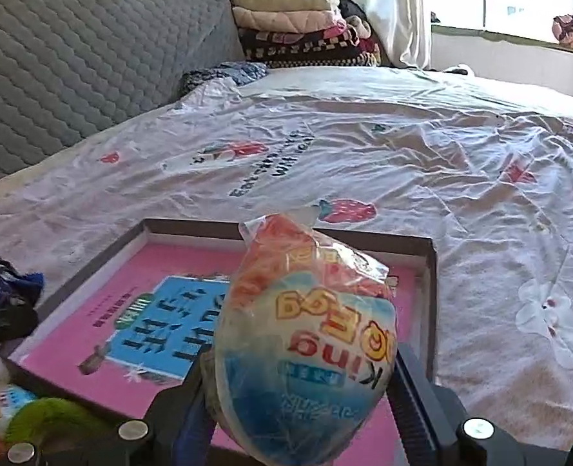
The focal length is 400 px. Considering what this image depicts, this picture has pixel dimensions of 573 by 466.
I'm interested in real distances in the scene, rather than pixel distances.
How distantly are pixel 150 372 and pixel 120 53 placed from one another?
1113 mm

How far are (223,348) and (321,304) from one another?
0.03 m

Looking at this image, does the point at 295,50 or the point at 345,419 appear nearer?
the point at 345,419

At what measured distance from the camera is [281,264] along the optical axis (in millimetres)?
103

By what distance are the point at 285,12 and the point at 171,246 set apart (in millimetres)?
1695

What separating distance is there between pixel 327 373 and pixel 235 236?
31.4cm

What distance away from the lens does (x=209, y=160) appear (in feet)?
2.04

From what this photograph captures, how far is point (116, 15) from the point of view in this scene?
3.351 ft

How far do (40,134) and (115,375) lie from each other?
80.9 cm

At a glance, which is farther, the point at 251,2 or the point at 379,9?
the point at 379,9

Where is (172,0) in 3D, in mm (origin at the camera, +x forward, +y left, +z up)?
(1282, 444, 889)

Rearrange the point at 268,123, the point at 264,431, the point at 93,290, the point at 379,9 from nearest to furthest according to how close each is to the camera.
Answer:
the point at 264,431, the point at 93,290, the point at 268,123, the point at 379,9

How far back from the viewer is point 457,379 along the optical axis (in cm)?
23.2

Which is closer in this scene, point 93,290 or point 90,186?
point 93,290

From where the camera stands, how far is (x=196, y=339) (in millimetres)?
286

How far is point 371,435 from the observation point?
197 millimetres

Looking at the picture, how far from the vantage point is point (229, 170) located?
572mm

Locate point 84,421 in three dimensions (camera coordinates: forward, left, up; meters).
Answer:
(0.191, 0.121, -0.108)

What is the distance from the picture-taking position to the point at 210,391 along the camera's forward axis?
92 millimetres

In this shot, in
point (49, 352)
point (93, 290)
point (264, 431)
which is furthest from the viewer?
point (93, 290)

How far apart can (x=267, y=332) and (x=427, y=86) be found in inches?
51.48

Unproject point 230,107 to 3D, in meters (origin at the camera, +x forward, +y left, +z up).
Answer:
(0.935, 0.140, 0.308)

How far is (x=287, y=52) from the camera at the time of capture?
71.37 inches
